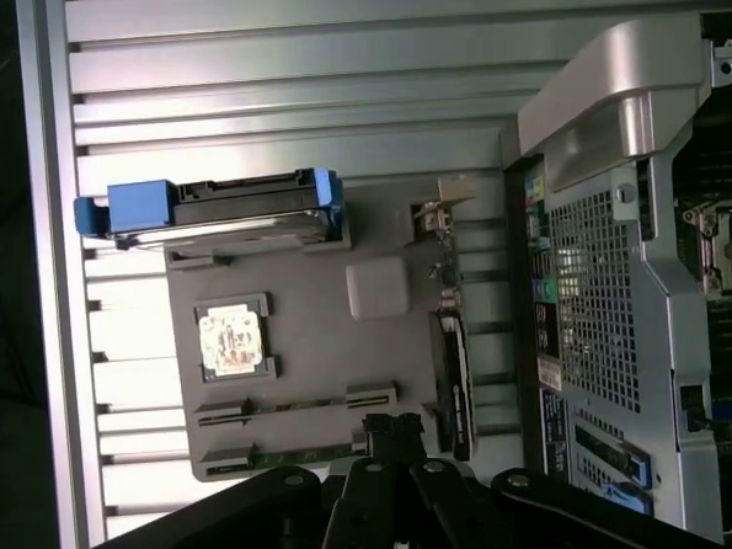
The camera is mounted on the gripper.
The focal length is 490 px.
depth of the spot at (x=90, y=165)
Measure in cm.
Approx. 36.7 cm.
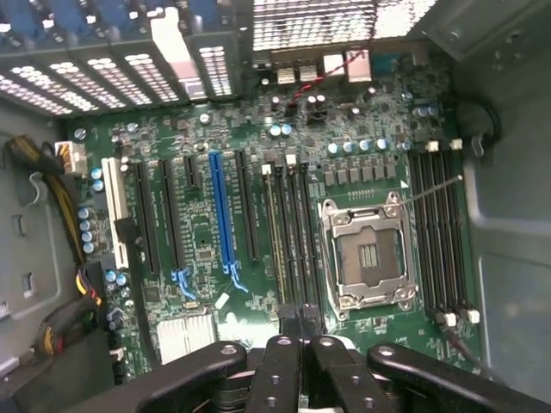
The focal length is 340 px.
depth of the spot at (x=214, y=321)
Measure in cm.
Approx. 28.0 cm.
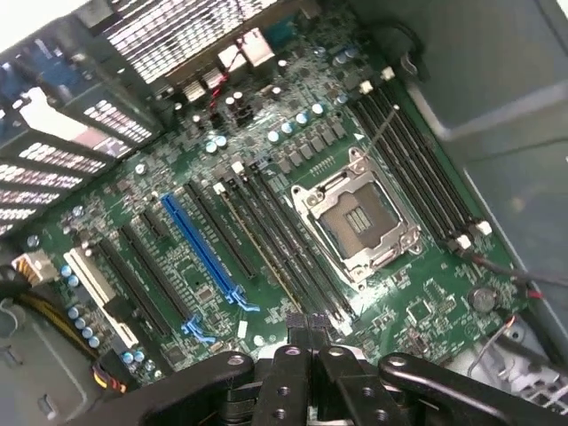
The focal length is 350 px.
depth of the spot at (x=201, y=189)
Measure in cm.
Approx. 27.6 cm.
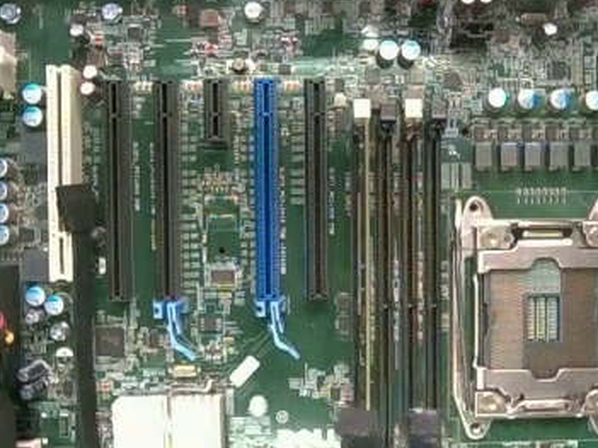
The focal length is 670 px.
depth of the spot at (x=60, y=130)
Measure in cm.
Approx. 27.0 cm.
